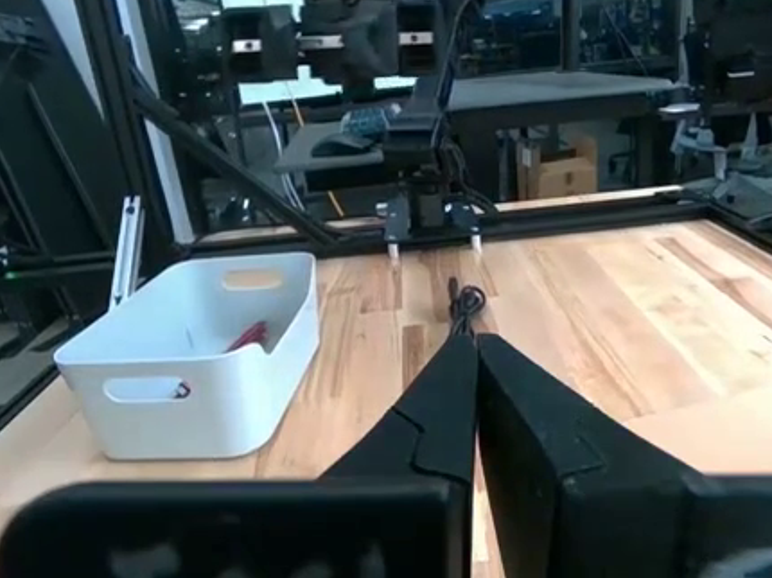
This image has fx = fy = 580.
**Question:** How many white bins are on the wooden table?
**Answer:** There is one white bin on the table.

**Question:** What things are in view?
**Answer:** White bin, black cable, wooden tabletop, black gripper fingers, cardboard box, black frame.

**Question:** Determine the physical width of the thing at [198, 381]. Roughly is fine.
**Answer:** about 188 mm

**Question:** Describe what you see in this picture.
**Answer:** Black gripper fingers reach over a wooden tabletop that holds a white bin with something red inside and a bundled black cable, with a cluttered workspace behind.

